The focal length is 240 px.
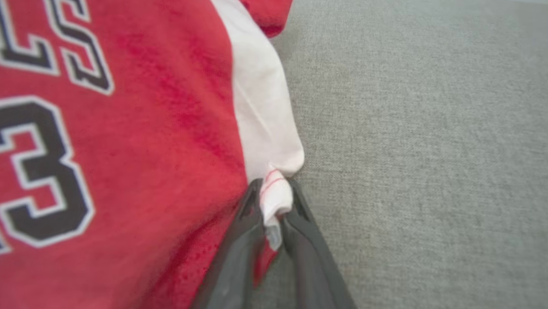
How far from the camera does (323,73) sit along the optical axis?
0.148 m

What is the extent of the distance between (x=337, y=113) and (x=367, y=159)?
3.1 centimetres

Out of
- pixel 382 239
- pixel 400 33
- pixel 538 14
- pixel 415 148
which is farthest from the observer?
pixel 538 14

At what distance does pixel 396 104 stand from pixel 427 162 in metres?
0.038

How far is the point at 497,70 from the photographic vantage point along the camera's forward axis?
140mm

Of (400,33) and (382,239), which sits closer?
(382,239)

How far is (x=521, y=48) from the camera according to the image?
15.5 centimetres

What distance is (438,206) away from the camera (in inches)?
3.61

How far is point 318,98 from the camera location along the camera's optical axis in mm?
134

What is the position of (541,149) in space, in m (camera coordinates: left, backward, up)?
(-0.124, -0.103, 0.003)

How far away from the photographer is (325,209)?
0.096m

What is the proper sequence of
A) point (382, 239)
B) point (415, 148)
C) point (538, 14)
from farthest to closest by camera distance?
point (538, 14) → point (415, 148) → point (382, 239)

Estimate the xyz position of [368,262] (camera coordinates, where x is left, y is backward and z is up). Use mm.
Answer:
(-34, -83, -39)

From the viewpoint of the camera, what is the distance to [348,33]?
17.6 cm

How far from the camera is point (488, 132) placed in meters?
0.112

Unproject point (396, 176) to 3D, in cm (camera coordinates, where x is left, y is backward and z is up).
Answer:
(-5.3, -10.2, -0.9)

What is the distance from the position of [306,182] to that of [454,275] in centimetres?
6.4

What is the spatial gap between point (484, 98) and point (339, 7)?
135 mm

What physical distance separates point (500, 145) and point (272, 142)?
0.348ft

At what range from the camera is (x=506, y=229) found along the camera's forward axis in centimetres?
8.4

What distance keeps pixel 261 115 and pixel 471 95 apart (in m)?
0.116
